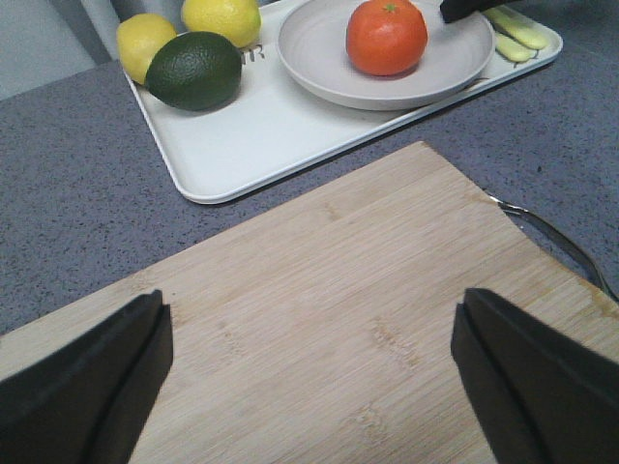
Looking at this wrist-camera photo, should the end effector go up or down to be pointed right at the orange at (385, 31)?
Answer:
Up.
how far ahead of the gripper tips is the tray at (278, 130) along its axis
Answer:
0.314 metres.
how far left-right is the tray at (278, 130) relative to the hand
Answer:
Left: 0.023 metres.
Does the direction the gripper faces take it within 0.03 metres of the cutting board at (312, 311)?
Answer:
No.
